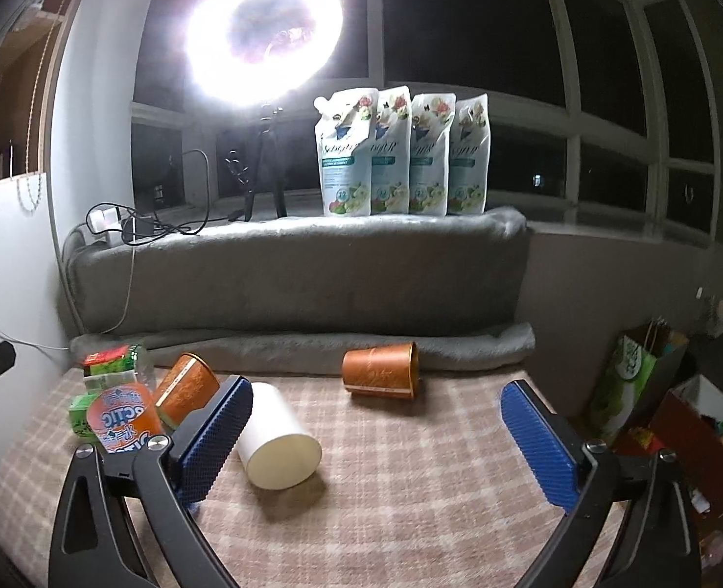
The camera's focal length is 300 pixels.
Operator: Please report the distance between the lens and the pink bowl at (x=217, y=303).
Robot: I can't tell, because I don't see any pink bowl.
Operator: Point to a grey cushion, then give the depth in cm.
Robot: (x=295, y=279), 40.6 cm
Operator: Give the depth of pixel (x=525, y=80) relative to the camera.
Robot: 90.9 cm.
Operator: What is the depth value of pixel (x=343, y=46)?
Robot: 86.8 cm.
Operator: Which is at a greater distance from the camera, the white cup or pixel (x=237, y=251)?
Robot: Pixel (x=237, y=251).
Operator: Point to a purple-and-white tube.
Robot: I can't tell, because I don't see any purple-and-white tube.
